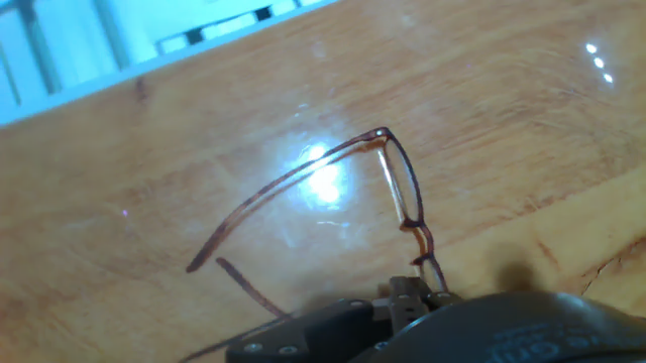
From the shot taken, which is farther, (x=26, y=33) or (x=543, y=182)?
(x=26, y=33)

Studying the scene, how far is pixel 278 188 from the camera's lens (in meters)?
0.273

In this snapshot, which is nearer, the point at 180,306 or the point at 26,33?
the point at 180,306

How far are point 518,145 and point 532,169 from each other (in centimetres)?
1.6

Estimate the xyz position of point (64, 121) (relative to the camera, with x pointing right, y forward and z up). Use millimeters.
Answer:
(-163, 281, 38)

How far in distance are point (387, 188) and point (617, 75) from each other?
0.496ft

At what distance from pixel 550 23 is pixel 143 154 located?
0.257 m

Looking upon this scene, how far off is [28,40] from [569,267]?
35.7 centimetres

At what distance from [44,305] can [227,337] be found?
0.364ft

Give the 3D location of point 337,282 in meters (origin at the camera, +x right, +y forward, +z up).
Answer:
(0.005, 0.267, -0.058)

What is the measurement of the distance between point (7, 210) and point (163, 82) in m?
0.122

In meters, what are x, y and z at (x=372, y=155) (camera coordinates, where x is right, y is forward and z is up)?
(0.026, 0.272, 0.016)

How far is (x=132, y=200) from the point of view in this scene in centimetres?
27.5

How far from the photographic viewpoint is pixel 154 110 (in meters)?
0.279

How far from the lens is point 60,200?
10.89 inches

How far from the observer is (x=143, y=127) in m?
0.279

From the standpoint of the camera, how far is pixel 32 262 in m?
0.274

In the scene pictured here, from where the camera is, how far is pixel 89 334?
0.269 m

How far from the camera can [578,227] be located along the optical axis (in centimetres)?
26.5

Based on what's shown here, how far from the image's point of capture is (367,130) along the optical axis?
27.3 centimetres
